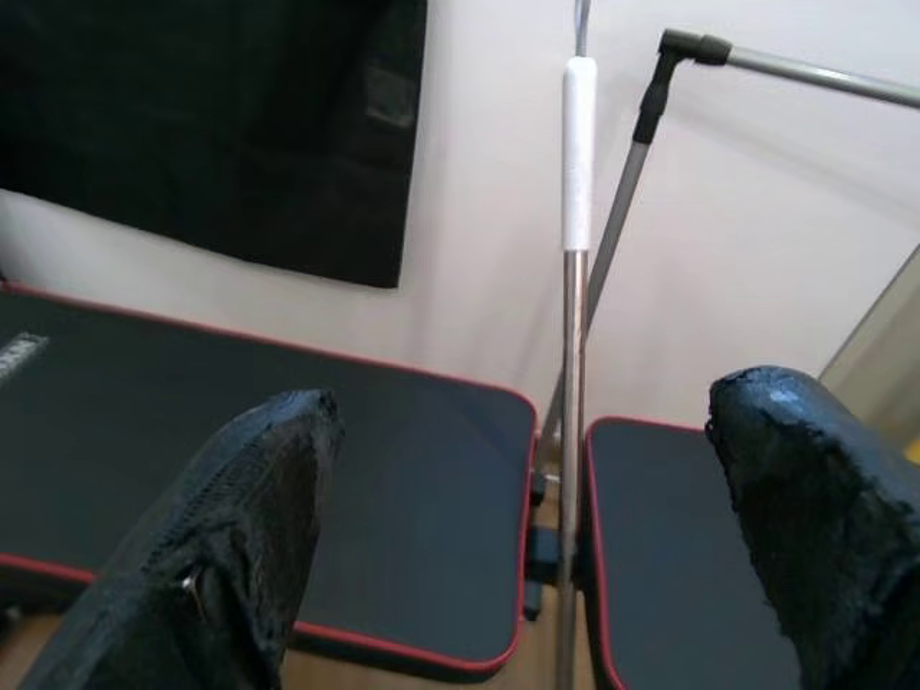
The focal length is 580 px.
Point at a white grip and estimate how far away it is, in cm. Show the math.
Position in the image: (580, 85)
Endpoints: (574, 249), (581, 58)
Size in pixels = sqrt((581 - 574)**2 + (249 - 58)**2) = 191 px
Physical size ~ 14.8 cm
Depth = focal length * physical size / size in pixels = 580 * 14.8 / 191 = 44.9 cm
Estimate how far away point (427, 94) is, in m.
0.77
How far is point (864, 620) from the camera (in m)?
0.07
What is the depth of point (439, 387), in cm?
63.2
